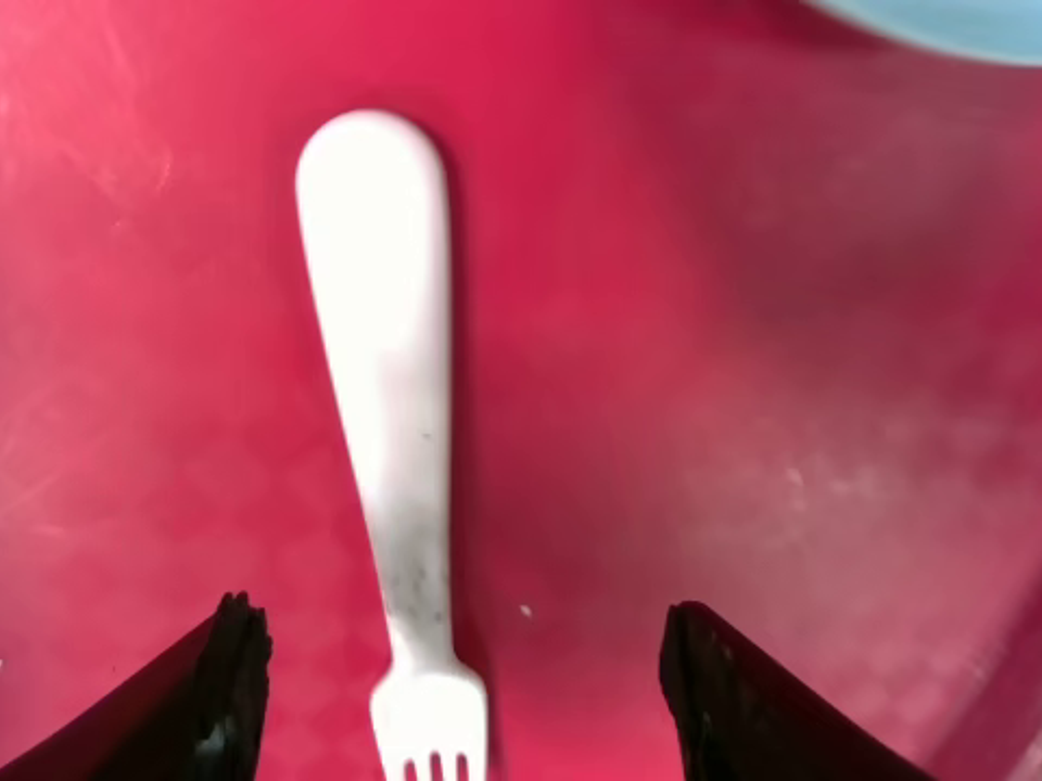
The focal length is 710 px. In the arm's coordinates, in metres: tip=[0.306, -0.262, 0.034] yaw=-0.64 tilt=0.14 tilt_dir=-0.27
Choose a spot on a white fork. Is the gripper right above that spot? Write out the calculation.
White fork: pixel (383, 413)
Going straight down, the gripper lands at: (439, 496)
Error right in the image ≈ -0.010 m
Error up in the image ≈ 0.018 m
Image right, in the arm's axes = (cos(yaw), sin(yaw)) = (cos(-0.64), sin(-0.64)) = (0.802, -0.597)
Image up, in the arm's axes = (-sin(yaw), cos(yaw)) = (0.597, 0.802)
Move = error right × image right + error up × image up = -0.010 × (0.802, -0.597) + 0.018 × (0.597, 0.802) = (0.003, 0.020) m
New position = tip + move = (0.306, -0.262) + (0.003, 0.020) = (0.309, -0.242) m
Distance to move = √(0.003² + 0.020²) = 0.02022 m
Lined up (within 0.02 m)? 0.02022 ≥ 0.02, so no
